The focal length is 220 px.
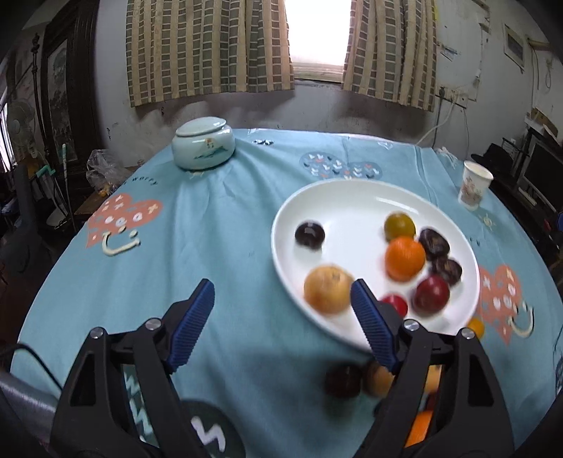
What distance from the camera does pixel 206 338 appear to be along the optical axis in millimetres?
163

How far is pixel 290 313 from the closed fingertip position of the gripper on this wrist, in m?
0.076

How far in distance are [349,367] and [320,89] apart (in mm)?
1041

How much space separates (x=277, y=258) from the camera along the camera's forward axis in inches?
7.62

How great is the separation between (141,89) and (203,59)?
16.38 inches

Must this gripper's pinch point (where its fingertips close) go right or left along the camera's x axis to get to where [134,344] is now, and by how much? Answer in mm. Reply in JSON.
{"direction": "left", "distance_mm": 52}

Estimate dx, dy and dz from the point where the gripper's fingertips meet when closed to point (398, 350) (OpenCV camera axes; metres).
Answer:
(0.042, 0.011, -0.071)

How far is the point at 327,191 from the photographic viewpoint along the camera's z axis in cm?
29.7

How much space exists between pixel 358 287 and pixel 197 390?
0.486ft

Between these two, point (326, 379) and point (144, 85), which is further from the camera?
point (144, 85)

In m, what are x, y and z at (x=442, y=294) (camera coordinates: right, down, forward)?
(0.145, 0.064, 0.148)

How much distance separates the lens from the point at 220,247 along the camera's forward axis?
0.811ft

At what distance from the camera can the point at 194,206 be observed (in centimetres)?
30.7

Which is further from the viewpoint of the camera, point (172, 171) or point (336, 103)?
point (336, 103)

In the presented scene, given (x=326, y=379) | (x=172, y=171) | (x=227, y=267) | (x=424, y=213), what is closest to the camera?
(x=326, y=379)

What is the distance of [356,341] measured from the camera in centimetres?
13.4

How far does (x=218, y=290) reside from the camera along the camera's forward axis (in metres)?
0.204

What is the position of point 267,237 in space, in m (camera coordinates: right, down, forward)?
(-0.017, 0.017, 0.264)

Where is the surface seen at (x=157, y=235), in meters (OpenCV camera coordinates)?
(-0.168, 0.017, 0.259)

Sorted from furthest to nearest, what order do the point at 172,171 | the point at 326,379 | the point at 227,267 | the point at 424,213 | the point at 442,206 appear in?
1. the point at 172,171
2. the point at 442,206
3. the point at 424,213
4. the point at 227,267
5. the point at 326,379

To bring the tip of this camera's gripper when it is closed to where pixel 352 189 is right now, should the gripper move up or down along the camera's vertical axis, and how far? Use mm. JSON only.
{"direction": "up", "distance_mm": 85}

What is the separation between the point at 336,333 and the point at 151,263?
0.703 feet

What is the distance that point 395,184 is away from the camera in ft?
1.203

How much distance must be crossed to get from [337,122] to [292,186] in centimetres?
78.3

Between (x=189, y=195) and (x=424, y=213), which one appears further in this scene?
(x=189, y=195)

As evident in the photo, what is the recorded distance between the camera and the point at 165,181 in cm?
37.1

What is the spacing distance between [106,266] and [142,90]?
1086 millimetres
